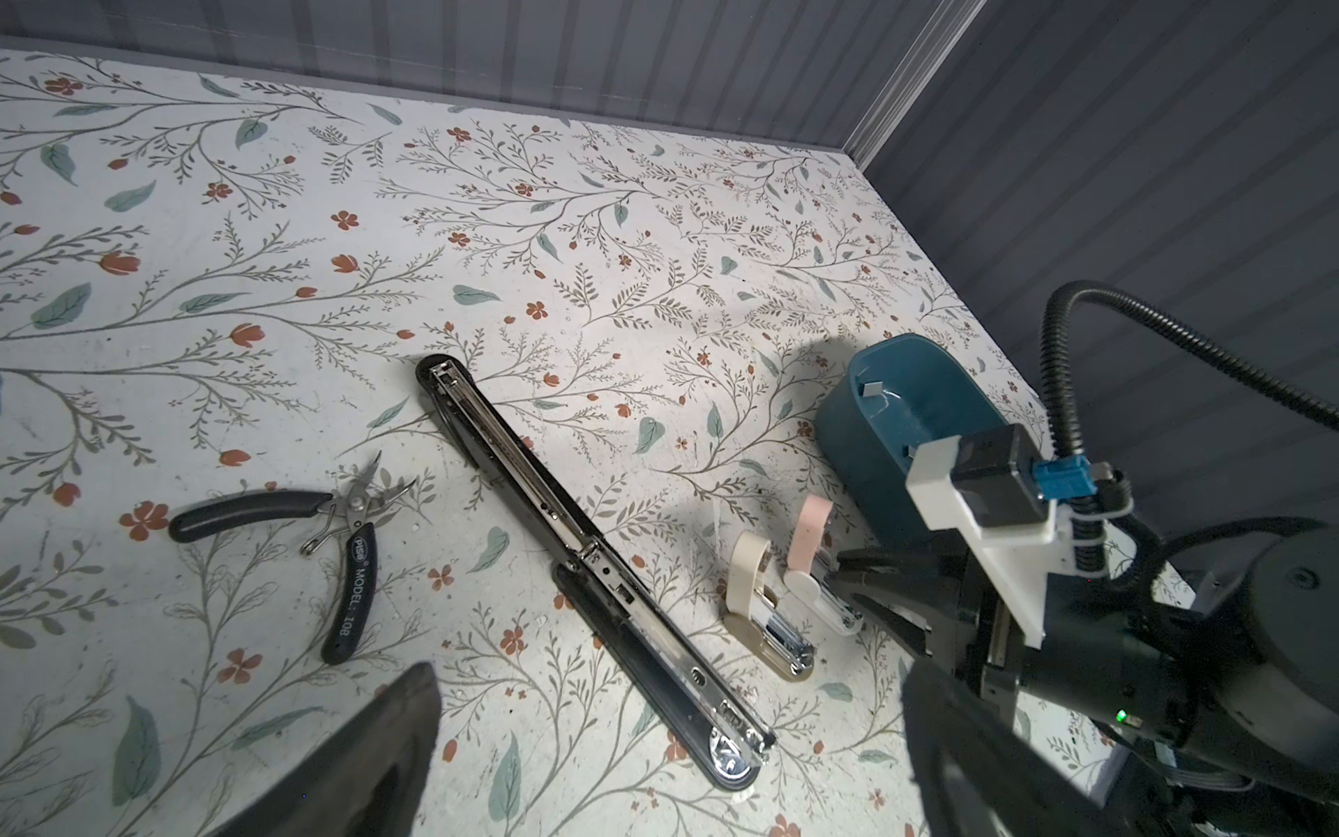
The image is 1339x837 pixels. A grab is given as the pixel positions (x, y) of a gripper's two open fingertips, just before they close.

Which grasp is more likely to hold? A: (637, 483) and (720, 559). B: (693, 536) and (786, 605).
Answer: B

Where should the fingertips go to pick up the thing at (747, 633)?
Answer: [[722, 633], [774, 538]]

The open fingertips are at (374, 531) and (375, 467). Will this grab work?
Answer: No

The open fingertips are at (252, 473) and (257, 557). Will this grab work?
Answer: Yes

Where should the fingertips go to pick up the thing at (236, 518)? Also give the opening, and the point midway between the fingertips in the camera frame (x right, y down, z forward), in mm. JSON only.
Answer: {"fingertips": [[259, 479], [263, 548]], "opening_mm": 34, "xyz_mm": [-202, 44, 232]}

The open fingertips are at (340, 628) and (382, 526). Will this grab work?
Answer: No

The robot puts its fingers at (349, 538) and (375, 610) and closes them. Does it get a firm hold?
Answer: No

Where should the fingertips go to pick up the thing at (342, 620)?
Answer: [[319, 580], [402, 573]]

